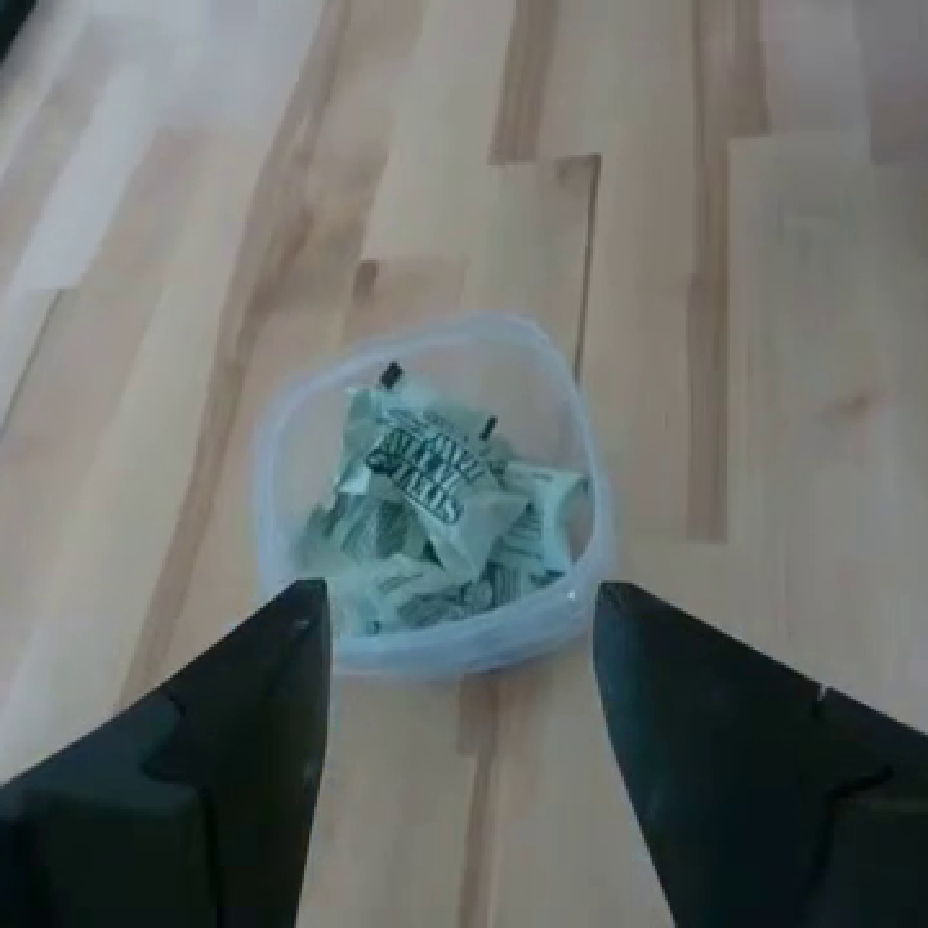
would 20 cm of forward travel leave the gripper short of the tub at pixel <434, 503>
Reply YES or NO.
NO
